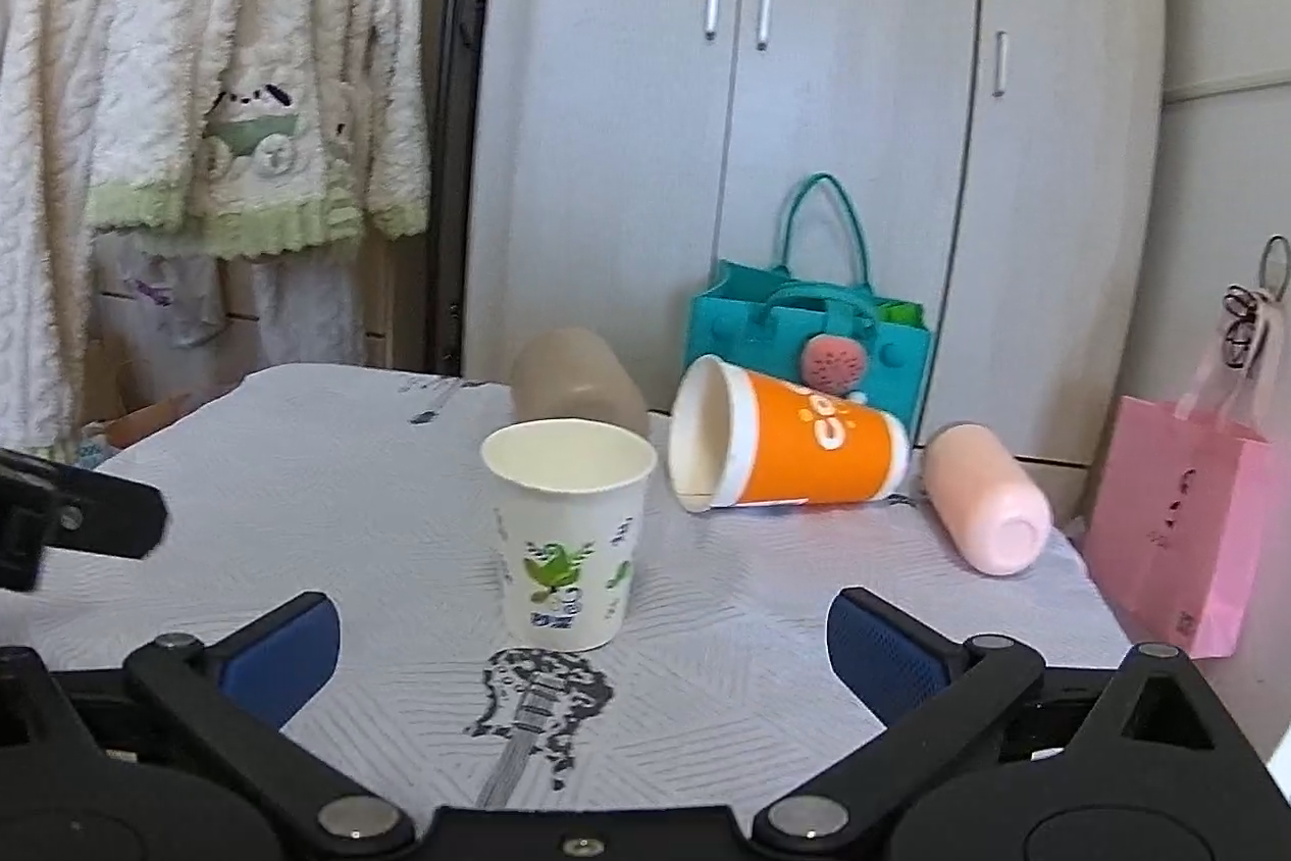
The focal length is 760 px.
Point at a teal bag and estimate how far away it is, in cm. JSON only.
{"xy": [755, 319], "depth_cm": 87.5}
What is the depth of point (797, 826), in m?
0.06
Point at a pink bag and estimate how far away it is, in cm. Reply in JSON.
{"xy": [1174, 541], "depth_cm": 72.2}
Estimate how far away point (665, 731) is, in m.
0.27
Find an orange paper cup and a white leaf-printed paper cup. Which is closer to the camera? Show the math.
Orange paper cup: at (750, 439), depth ≈ 40.5 cm
White leaf-printed paper cup: at (557, 536), depth ≈ 28.0 cm
Compare the depths: 28.0 < 40.5
Answer: white leaf-printed paper cup
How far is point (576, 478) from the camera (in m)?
0.31
